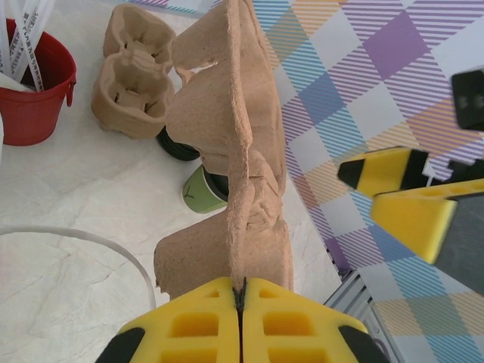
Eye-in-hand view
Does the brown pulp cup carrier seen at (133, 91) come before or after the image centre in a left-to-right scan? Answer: before
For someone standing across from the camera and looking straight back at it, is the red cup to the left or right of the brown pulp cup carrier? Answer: right
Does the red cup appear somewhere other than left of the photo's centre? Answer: no
